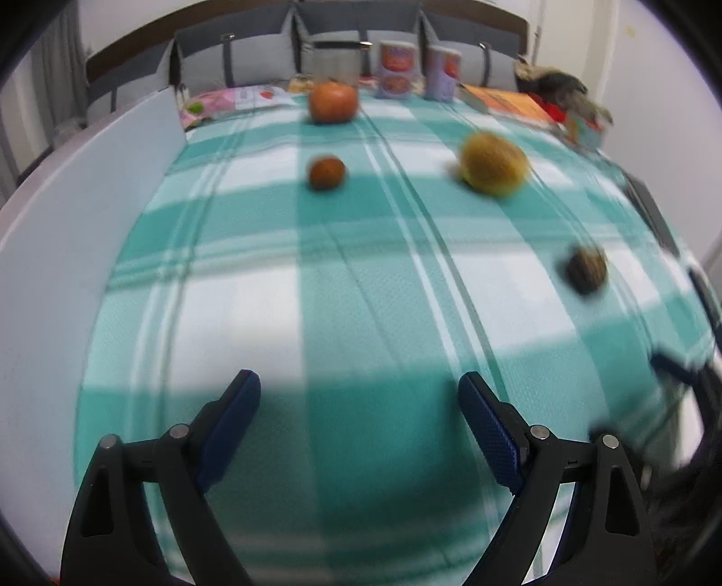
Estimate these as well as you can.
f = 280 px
By my estimate, point column 361, row 394 is 4.7 inches from the camera.
Point column 566, row 238 sits 7.6 inches from the camera.
The extra depth of point column 525, row 273 over point column 483, row 443 is 3.2 inches.
